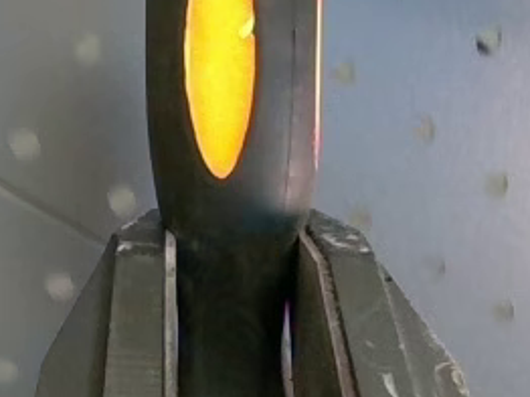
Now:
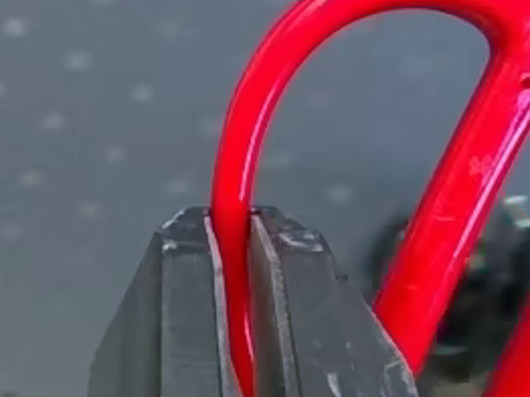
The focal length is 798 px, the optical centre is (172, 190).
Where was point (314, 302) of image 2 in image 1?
on the gripper
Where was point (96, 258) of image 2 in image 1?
out of view
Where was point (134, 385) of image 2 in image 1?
on the gripper
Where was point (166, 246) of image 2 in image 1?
on the gripper
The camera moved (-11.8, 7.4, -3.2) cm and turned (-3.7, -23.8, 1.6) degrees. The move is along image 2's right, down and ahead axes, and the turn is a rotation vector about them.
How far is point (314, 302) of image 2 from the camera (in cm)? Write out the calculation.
Match in image 1: it moves with the camera, so can't triangulate
Estimated depth ≈ 9.5 cm
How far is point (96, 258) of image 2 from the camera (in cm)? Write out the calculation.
Match in image 1: out of view, so can't triangulate
Estimated depth ≈ 29.1 cm
